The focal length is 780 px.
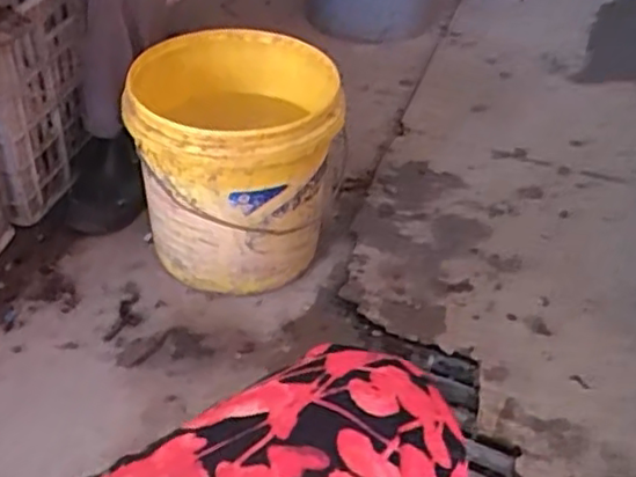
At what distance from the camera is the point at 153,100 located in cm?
107.3

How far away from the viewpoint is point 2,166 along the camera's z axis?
1.090 meters

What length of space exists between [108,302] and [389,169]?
1.637ft

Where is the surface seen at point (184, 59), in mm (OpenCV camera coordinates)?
(-181, -243, 1050)

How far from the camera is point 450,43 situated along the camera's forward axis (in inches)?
60.91

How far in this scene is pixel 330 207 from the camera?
48.23 inches

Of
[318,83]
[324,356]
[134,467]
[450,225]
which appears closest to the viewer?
[134,467]

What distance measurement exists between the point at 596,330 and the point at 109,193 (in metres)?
0.721

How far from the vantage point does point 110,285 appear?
106.9 cm

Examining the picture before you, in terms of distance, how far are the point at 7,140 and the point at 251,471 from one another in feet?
2.928

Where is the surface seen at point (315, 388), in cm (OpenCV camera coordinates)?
(-0.1, 6.7, 34.8)

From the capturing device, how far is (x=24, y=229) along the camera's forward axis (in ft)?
3.819

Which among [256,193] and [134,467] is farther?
[256,193]

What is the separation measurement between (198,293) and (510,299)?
419 mm

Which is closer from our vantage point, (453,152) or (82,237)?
(82,237)

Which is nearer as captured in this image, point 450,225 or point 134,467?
point 134,467

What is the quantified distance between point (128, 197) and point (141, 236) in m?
0.067

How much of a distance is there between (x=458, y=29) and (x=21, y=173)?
3.114 feet

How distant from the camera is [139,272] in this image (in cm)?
109.0

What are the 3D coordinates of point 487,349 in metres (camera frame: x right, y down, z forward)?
(0.209, 0.137, 0.963)

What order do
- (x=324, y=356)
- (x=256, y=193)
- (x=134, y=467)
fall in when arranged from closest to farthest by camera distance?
(x=134, y=467)
(x=324, y=356)
(x=256, y=193)

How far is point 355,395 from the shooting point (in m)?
0.346

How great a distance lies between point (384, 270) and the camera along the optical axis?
1066 millimetres
